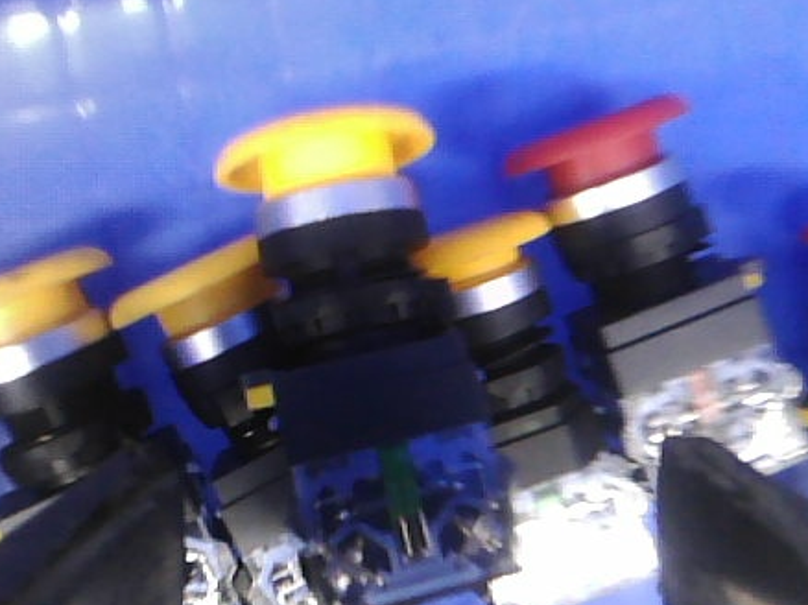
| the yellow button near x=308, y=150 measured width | 1.1 cm |
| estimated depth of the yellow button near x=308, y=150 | 14.6 cm |
